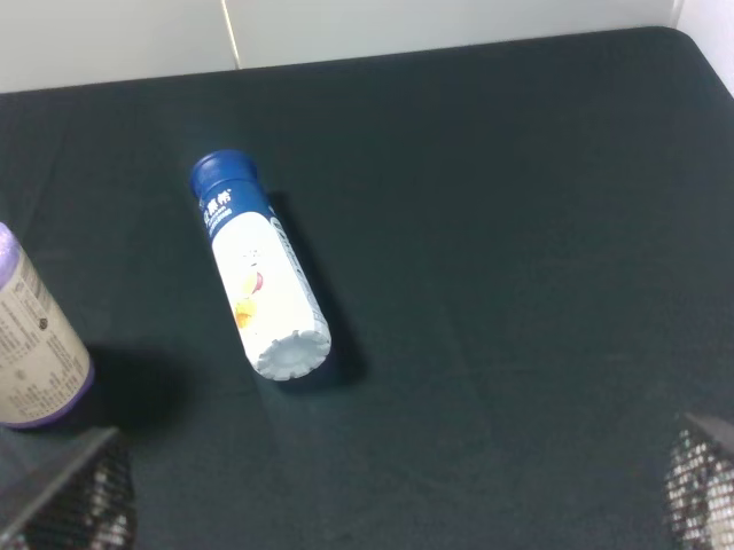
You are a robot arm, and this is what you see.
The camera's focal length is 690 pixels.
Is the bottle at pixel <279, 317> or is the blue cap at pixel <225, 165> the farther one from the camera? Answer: blue cap
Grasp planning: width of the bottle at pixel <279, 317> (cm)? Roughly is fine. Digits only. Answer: 5
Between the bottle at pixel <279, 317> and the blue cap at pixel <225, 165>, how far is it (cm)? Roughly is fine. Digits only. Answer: 15
